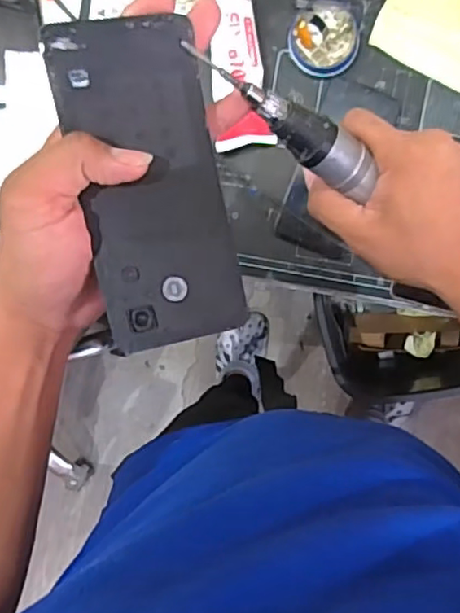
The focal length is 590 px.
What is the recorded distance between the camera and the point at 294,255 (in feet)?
1.880

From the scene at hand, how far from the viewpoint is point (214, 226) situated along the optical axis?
0.323 meters

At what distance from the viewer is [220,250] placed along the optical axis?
1.063 feet

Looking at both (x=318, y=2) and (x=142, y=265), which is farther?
(x=318, y=2)

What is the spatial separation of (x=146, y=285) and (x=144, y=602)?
167mm

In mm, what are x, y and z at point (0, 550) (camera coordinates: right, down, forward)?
(-129, 139, 339)

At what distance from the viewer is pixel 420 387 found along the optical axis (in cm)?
99.3

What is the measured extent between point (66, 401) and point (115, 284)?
1.158 meters

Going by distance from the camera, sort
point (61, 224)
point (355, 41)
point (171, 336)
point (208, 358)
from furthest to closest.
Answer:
1. point (208, 358)
2. point (355, 41)
3. point (171, 336)
4. point (61, 224)

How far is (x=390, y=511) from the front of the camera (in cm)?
27.7

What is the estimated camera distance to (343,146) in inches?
13.30

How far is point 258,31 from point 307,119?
0.283 meters

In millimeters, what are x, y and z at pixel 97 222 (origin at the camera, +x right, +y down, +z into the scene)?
(-67, -42, 312)

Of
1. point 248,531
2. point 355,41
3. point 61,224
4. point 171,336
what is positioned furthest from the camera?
point 355,41

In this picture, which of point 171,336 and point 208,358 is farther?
point 208,358

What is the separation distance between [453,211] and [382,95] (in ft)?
0.846

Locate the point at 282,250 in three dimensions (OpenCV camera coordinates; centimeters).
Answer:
(5.2, -5.4, 57.4)

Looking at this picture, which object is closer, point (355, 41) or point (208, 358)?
point (355, 41)

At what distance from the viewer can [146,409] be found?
54.71 inches

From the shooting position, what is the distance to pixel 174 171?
31.8cm

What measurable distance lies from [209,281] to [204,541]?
143 millimetres

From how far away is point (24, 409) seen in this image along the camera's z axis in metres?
0.334

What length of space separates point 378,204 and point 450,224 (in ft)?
0.146
